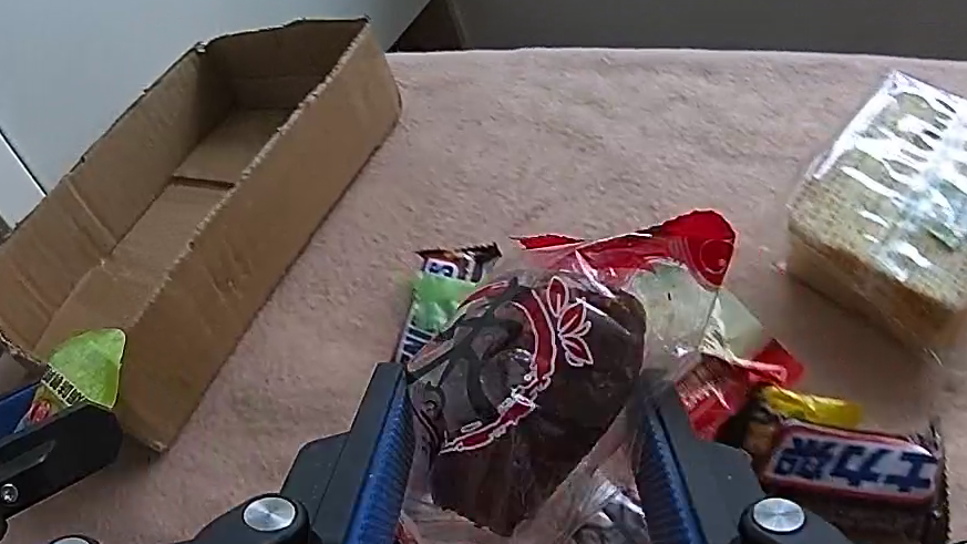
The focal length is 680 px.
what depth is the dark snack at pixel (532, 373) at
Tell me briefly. The dark snack at pixel (532, 373) sits 9.8 centimetres from the camera.
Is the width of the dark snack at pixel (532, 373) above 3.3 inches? No
